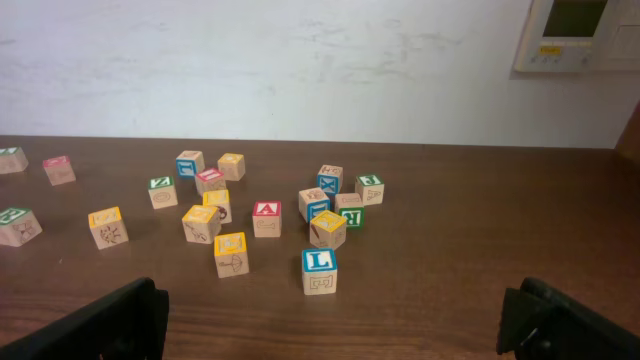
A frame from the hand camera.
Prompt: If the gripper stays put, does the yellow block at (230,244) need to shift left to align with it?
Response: No

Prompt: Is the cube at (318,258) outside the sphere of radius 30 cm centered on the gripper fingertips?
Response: No

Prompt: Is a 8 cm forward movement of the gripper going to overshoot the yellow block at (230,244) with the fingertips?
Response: No

